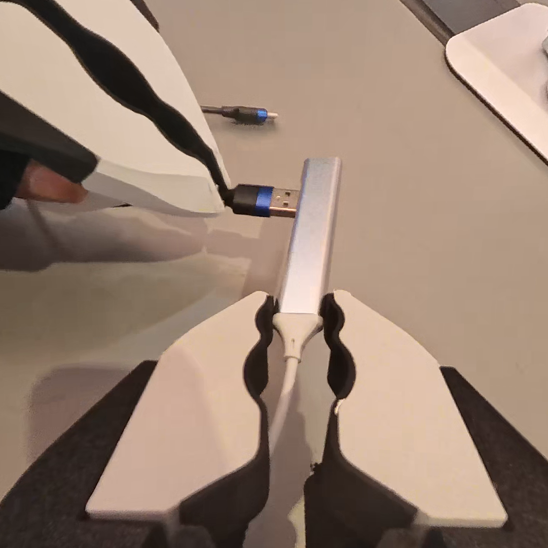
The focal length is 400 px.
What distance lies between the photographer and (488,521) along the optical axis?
0.182ft

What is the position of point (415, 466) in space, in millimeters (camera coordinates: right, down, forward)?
(25, 35, 65)

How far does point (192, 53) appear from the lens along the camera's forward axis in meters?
0.279

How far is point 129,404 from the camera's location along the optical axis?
8.1cm

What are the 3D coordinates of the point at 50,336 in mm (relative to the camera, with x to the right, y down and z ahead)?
(-98, 30, 179)

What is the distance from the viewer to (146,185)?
0.136 meters

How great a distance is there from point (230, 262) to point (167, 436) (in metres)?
0.143

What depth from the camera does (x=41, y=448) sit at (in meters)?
0.157

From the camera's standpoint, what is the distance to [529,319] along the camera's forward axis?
226mm

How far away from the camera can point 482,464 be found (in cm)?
6.5

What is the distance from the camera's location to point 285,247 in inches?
8.73

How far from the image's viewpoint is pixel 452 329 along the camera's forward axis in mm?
214

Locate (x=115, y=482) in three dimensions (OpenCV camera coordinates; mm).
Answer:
(-26, 36, 64)
